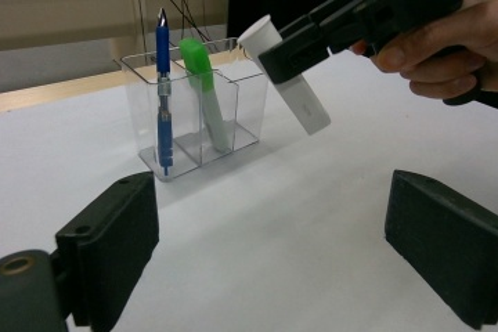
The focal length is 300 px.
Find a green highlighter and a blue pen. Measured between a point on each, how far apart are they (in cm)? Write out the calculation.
Green highlighter: at (192, 49), depth ≈ 24.0 cm
Blue pen: at (162, 31), depth ≈ 26.1 cm
Offset in the image plane ≈ 3.9 cm
Depth offset = 26.1 - 24.0 = 2.1 cm
Total distance = √(offset in the image plane² + depth offset²) = √(3.9² + 2.1²) = 4.4 cm
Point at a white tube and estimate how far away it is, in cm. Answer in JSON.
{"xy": [260, 38], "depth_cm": 19.3}
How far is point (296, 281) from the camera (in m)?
0.222
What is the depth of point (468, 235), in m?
0.069
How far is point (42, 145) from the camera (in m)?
0.313
